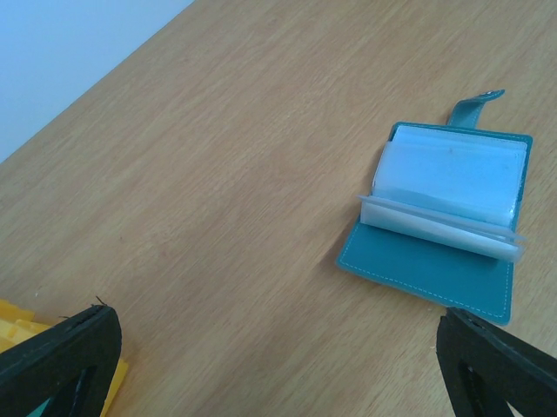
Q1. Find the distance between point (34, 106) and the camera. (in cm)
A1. 46.4 cm.

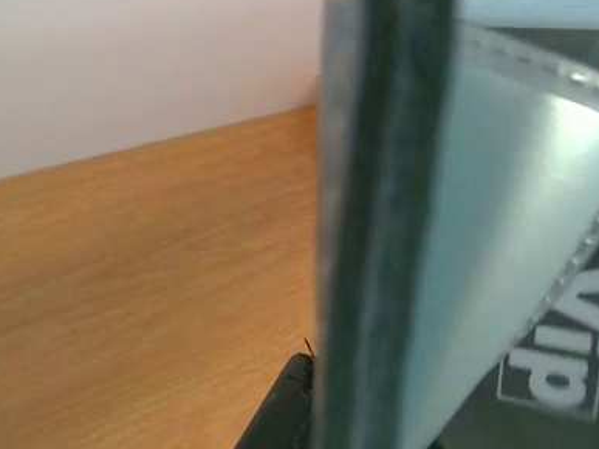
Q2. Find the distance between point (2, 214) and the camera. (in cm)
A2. 58.1 cm.

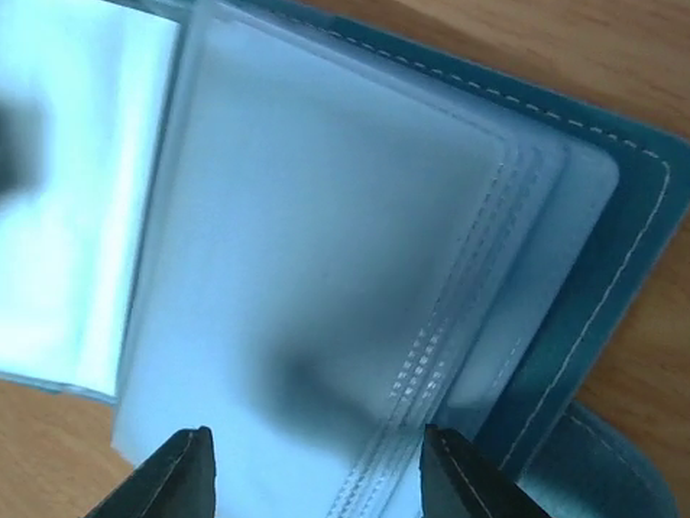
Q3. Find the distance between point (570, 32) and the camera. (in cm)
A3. 7.9 cm.

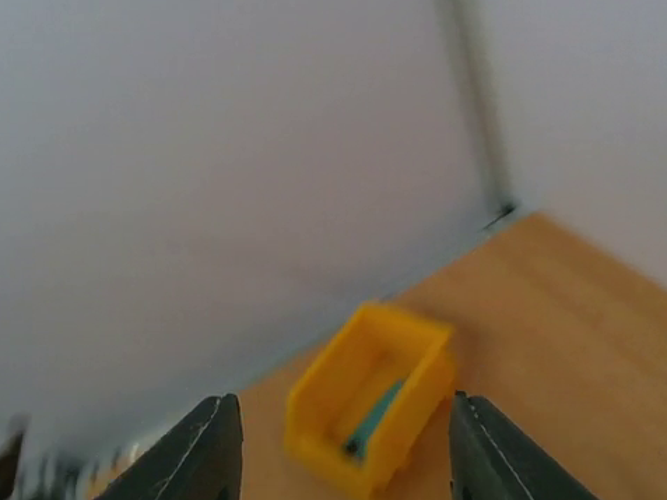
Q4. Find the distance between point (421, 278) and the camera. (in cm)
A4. 78.7 cm.

